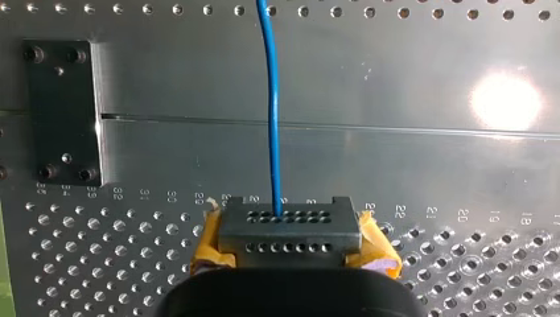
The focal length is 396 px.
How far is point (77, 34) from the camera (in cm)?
26.5
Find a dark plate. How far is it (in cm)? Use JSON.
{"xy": [62, 111], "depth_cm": 27.5}
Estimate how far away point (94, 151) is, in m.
0.279
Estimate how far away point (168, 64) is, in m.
0.263
